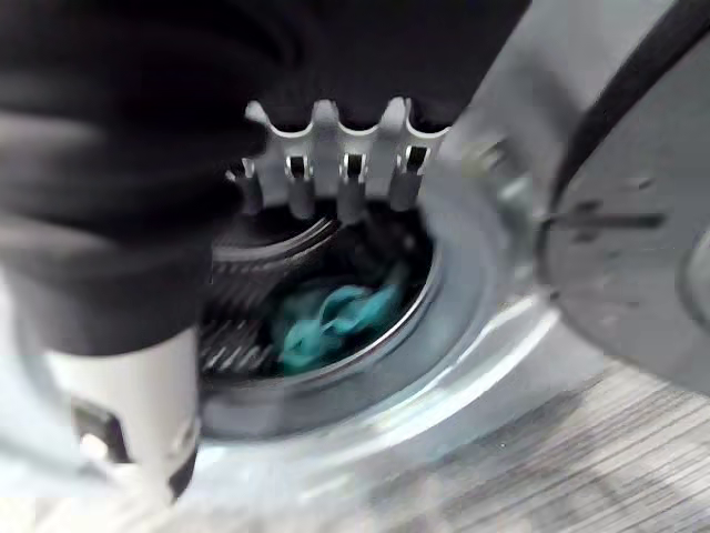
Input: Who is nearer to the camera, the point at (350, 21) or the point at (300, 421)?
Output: Should be the point at (350, 21).
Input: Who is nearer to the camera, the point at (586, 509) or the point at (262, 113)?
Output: Should be the point at (262, 113).
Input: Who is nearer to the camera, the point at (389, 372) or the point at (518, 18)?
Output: Should be the point at (518, 18).
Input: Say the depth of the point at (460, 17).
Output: Roughly 6.7 cm.
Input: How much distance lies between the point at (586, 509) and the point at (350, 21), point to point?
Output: approx 60.7 cm
